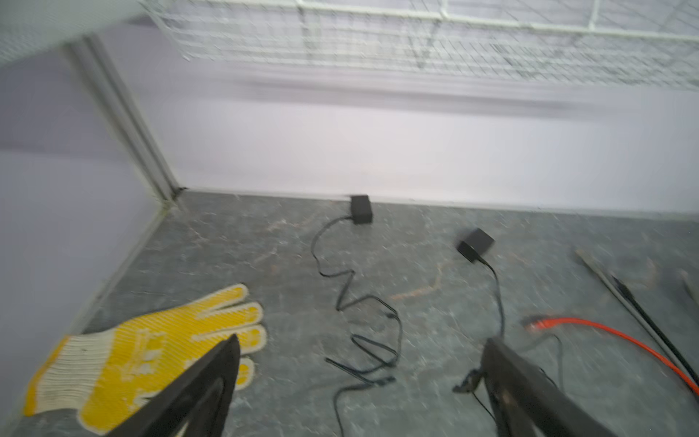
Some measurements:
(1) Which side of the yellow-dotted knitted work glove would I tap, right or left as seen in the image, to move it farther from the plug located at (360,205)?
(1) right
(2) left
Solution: 1
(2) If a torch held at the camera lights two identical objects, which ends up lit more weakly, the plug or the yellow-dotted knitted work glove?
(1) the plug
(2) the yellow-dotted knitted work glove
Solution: 1
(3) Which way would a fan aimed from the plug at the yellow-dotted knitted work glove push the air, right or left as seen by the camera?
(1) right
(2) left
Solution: 2
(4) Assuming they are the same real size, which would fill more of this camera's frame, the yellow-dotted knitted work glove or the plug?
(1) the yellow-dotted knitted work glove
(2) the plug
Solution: 1
